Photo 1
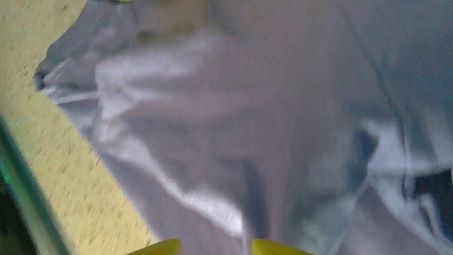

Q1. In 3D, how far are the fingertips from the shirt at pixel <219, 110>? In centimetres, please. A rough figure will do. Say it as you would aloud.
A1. ten centimetres

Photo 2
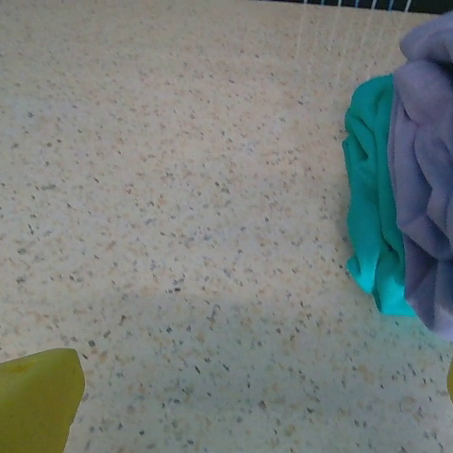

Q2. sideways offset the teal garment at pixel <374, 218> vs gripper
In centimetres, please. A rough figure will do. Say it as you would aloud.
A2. right five centimetres

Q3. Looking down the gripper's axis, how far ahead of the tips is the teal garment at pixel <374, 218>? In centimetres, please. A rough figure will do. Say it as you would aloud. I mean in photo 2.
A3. nine centimetres

